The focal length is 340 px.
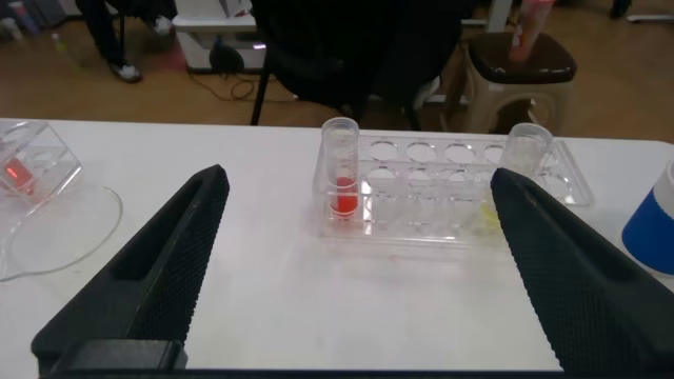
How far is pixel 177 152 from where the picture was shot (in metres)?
0.46

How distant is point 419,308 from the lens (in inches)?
11.77

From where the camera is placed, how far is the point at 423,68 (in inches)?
38.80

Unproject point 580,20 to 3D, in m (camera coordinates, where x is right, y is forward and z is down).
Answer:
(1.680, 2.307, -1.178)

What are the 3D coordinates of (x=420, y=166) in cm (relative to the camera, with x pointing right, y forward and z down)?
(8.2, 32.6, -2.5)

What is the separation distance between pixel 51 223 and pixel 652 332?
1.113 feet

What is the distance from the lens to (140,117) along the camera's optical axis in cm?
176.5

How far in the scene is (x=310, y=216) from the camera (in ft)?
1.23

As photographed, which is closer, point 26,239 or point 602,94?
point 26,239

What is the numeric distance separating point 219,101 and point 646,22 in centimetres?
277.6

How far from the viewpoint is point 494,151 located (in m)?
0.33

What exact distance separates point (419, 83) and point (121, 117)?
5.138 feet

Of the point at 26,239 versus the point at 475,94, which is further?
the point at 475,94

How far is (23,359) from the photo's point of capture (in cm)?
28.5

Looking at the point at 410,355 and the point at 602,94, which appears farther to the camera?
the point at 602,94

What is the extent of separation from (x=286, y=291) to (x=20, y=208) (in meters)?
0.34

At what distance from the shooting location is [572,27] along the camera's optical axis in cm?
224.3

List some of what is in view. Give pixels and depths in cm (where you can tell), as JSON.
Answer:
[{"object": "blue-and-white paper cup", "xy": [652, 225], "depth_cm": 29.0}, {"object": "clear rack", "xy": [454, 216]}]
